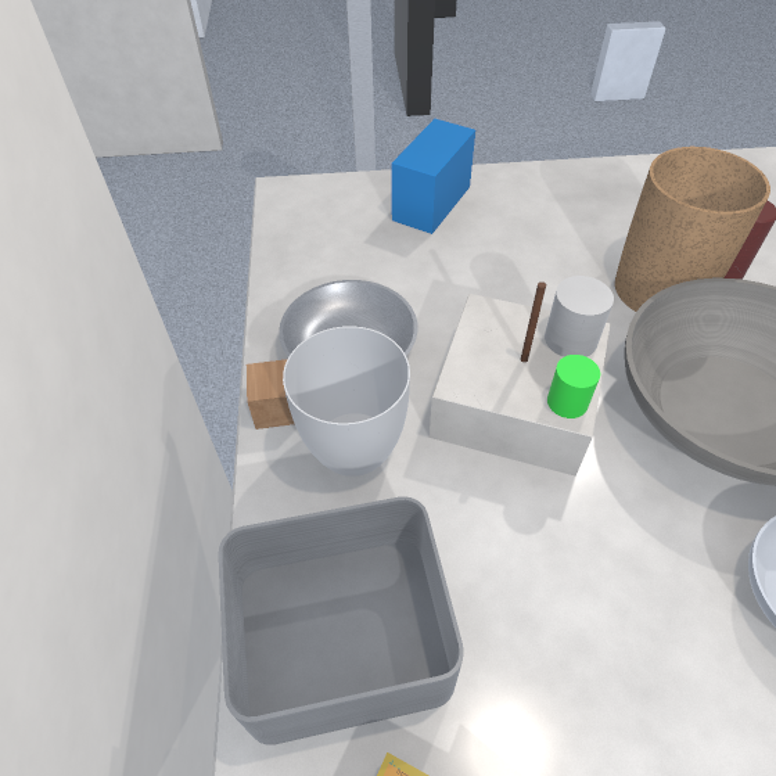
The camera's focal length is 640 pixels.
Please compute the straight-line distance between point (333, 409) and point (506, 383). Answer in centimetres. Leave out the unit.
12.4
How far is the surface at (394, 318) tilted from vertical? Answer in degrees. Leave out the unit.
54
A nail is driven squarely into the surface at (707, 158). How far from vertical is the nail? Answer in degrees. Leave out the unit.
90
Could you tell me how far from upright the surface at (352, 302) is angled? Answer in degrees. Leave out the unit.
58
